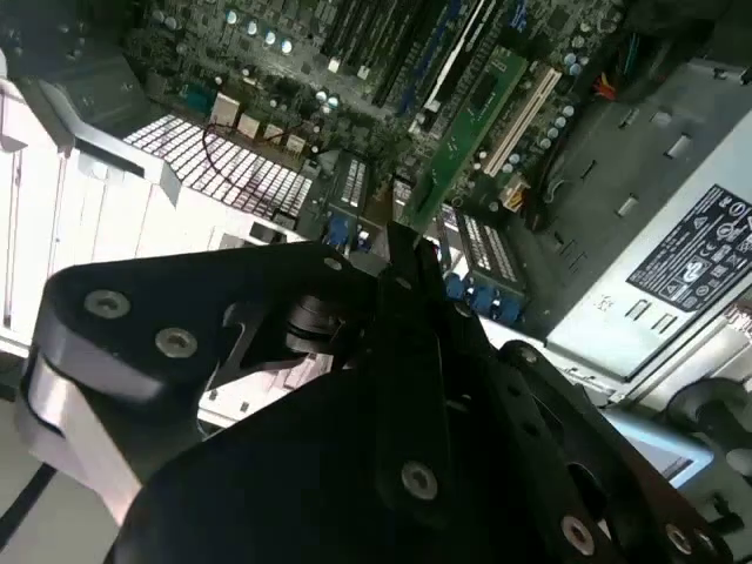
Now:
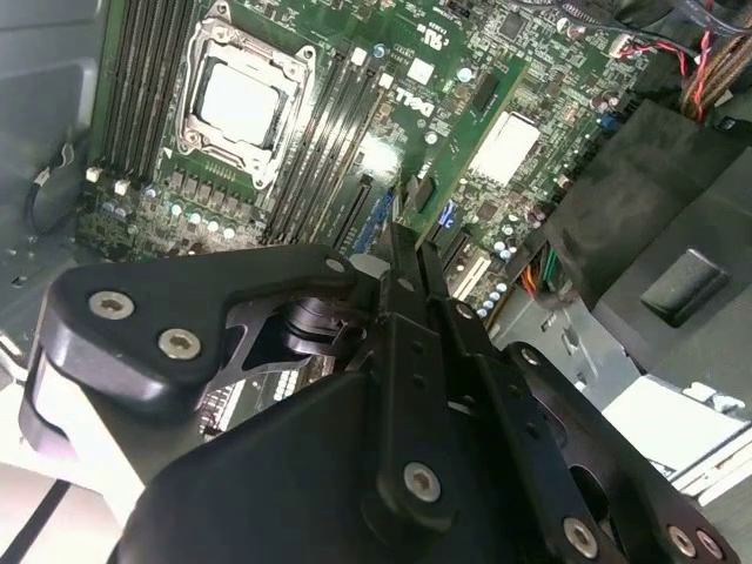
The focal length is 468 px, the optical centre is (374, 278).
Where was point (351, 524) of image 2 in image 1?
on the gripper
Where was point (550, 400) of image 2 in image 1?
on the gripper
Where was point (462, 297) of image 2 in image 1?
[528, 121]
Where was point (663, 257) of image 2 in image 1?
out of view
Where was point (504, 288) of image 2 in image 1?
[572, 111]
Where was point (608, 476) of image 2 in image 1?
on the gripper
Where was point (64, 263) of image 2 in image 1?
[115, 58]
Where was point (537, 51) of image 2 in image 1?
out of view
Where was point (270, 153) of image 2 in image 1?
out of view
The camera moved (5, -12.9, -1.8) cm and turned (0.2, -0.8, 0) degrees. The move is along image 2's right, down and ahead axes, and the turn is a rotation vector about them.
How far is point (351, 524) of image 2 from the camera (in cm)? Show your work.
Same point in image 1: it moves with the camera, so can't triangulate
Depth by eye ~ 6.3 cm
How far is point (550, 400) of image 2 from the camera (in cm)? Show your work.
Same point in image 1: it moves with the camera, so can't triangulate
Depth by eye ~ 11.2 cm
